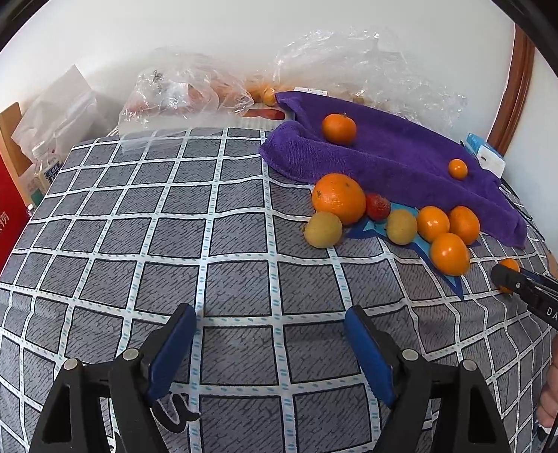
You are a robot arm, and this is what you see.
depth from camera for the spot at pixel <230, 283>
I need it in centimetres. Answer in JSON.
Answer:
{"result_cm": 12.3}
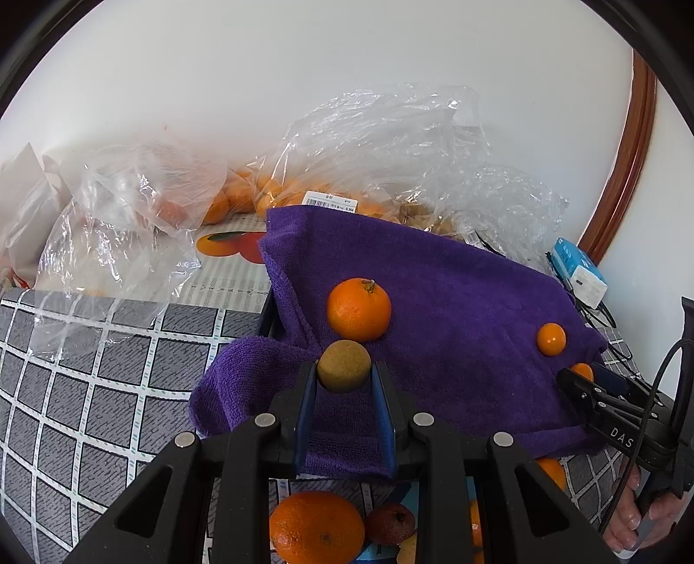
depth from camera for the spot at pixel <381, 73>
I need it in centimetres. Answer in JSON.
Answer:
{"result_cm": 24.6}
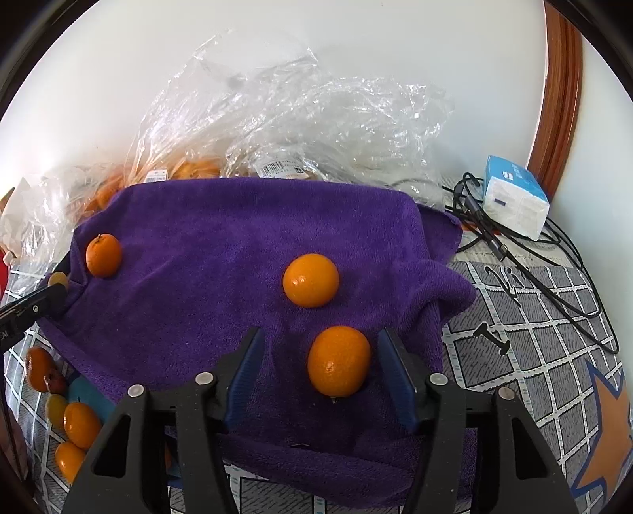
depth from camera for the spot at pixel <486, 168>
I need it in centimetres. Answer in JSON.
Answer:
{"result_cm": 30.6}
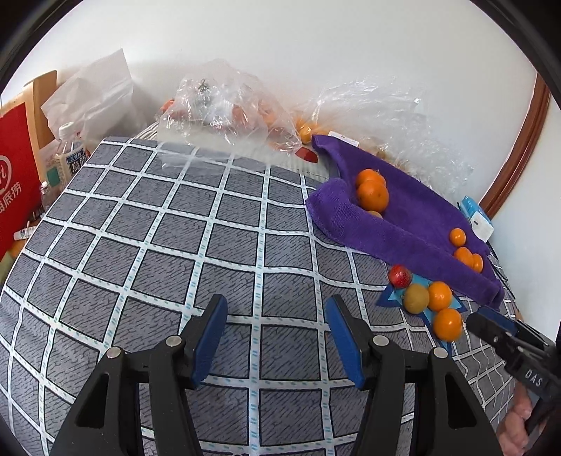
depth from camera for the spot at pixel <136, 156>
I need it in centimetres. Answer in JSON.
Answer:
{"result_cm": 17.9}
